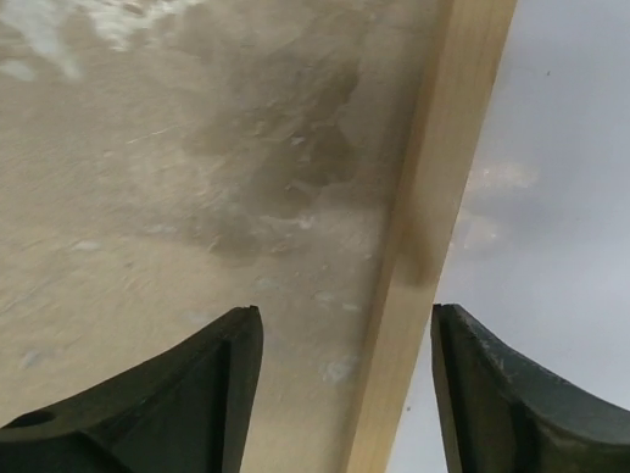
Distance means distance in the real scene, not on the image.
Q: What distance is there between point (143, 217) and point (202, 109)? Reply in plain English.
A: approx 3.9cm
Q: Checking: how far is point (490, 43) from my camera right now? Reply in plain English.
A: Looks like 12.7cm.
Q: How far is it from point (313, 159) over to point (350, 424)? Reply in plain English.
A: About 11.0cm.
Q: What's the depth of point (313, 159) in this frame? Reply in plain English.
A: The camera is 15.3cm from point (313, 159).
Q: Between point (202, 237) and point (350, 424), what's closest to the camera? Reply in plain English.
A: It looks like point (202, 237) is nearer.
